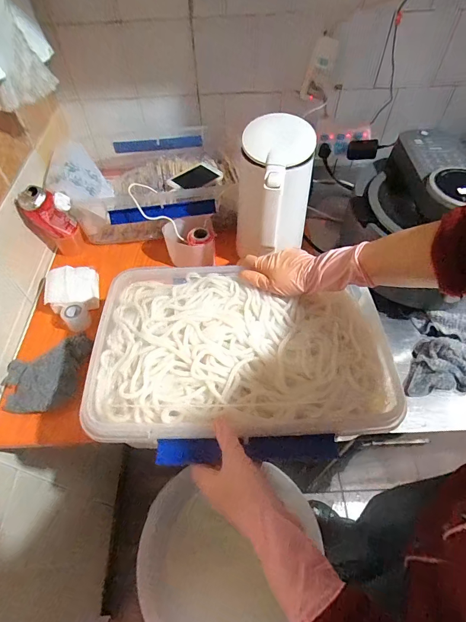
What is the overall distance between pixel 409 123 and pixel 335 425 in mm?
994

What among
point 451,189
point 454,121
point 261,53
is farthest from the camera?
point 454,121

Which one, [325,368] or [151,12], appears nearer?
[325,368]

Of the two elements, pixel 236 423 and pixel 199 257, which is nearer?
pixel 236 423

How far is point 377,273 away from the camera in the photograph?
435mm

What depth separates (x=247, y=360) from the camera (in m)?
0.466

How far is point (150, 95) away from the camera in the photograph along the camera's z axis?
0.865 m

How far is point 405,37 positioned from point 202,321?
944 millimetres

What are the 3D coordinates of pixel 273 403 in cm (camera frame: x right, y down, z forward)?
(5.2, 12.0, 43.5)

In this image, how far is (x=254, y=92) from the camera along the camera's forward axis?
34.41 inches

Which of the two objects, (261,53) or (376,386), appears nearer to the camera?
(376,386)

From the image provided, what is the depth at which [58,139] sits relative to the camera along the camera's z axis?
2.856ft

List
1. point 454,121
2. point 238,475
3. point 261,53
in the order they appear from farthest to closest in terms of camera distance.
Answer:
point 454,121 → point 261,53 → point 238,475

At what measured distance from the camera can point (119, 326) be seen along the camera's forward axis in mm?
512

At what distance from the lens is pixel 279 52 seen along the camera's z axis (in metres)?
0.860

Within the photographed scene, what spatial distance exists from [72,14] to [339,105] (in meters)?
0.664

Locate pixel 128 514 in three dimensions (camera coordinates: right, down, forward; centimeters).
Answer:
(-35.7, 70.0, 114.6)

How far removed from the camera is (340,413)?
427mm

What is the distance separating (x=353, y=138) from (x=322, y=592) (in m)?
0.959

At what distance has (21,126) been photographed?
69.1 cm

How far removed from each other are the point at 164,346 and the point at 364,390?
28.1 cm

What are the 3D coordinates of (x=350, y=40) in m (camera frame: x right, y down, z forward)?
(0.281, -0.649, 0.801)

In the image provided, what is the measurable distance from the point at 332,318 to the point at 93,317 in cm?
46.7
